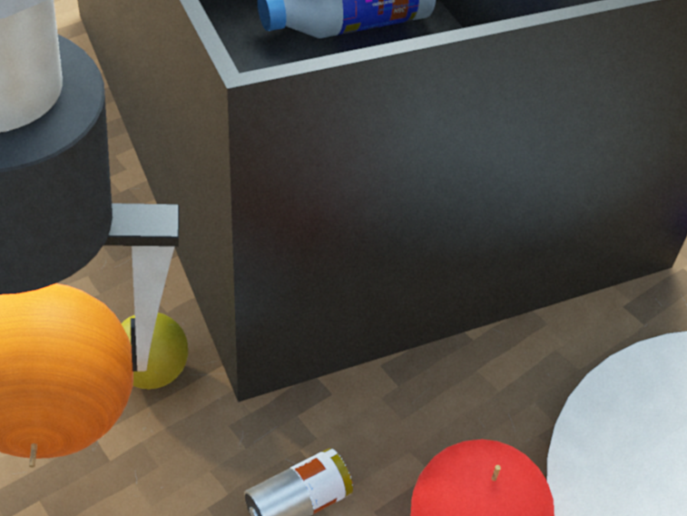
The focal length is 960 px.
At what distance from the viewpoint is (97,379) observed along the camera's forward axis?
1.349ft

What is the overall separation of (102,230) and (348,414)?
0.786 feet

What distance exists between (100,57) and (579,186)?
0.389 m

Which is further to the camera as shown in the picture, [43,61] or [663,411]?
[663,411]

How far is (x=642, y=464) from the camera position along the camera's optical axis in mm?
524

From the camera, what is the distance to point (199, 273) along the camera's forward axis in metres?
0.553

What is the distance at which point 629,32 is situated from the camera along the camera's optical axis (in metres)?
0.450

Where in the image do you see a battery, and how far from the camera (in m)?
(299, 491), 0.478 m

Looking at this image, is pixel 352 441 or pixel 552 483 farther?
pixel 352 441

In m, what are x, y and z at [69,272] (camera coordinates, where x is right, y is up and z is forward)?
(-0.095, -0.005, 0.333)

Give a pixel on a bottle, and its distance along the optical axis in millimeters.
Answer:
[343, 7], 742 millimeters

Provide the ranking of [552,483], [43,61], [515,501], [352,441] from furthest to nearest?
[352,441] → [552,483] → [515,501] → [43,61]

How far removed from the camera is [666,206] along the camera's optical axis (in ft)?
1.884

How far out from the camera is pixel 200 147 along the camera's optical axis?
1.503 feet

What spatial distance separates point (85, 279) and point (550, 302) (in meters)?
0.290

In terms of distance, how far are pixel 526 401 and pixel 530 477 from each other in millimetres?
105

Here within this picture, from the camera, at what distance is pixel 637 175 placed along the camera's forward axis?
538 millimetres

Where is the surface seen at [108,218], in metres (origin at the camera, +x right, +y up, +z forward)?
(-0.084, 0.014, 0.344)

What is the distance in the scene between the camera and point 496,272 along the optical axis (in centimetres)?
55.1
